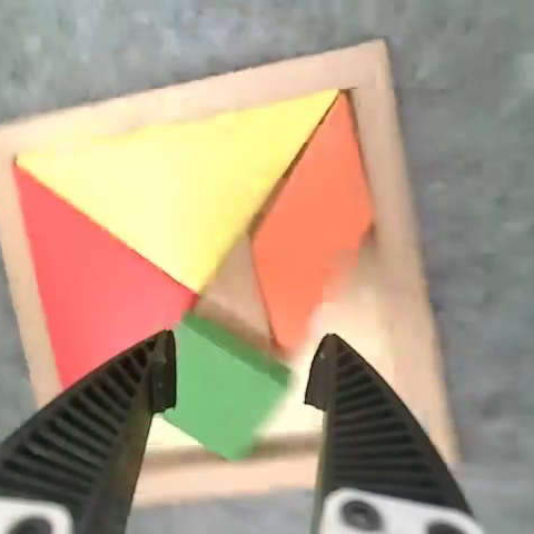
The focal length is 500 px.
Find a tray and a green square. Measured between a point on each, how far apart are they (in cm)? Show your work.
Tray: at (177, 100), depth ~ 14.4 cm
Green square: at (226, 384), depth ~ 14.6 cm
Difference across the image ~ 8.3 cm
Depth difference = 14.6 - 14.4 = 0.2 cm
Total distance = sqrt(difference across the image**2 + depth difference**2) = sqrt(8.3**2 + 0.2**2) = 8.3 cm
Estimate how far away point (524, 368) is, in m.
0.145
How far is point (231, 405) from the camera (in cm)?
14.7
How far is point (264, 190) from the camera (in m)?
0.143
